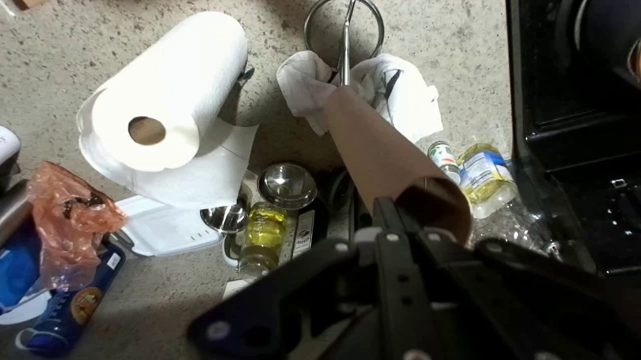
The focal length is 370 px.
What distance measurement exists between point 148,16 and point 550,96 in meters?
0.688

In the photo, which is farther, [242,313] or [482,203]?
[482,203]

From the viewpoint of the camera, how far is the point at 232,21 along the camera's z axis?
0.602 metres

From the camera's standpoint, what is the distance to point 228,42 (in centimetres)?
55.8

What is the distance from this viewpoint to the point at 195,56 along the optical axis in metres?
0.474

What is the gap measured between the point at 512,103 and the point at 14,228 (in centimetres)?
105.0

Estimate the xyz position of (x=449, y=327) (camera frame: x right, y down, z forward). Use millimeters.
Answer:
(30, 35, 88)

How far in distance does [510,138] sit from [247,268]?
582 millimetres

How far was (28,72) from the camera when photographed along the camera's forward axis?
69.0cm

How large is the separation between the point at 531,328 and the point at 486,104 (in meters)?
0.681

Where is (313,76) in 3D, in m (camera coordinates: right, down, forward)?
(-0.017, -0.180, 0.632)

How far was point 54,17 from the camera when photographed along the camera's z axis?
627mm

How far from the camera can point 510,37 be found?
1.993 ft

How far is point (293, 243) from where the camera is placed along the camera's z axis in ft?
2.604

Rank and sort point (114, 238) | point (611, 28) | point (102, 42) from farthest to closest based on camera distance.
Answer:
1. point (114, 238)
2. point (102, 42)
3. point (611, 28)

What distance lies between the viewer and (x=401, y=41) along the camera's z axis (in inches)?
24.34

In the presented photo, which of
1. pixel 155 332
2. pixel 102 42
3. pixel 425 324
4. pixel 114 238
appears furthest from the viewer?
pixel 114 238

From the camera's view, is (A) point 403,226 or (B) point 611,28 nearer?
(A) point 403,226

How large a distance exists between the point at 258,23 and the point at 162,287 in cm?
63.8

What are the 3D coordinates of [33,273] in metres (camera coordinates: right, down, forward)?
(-0.638, 0.205, 0.809)

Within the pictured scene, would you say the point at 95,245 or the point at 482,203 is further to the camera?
the point at 95,245

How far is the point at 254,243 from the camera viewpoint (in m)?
0.771

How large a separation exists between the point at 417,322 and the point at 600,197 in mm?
575
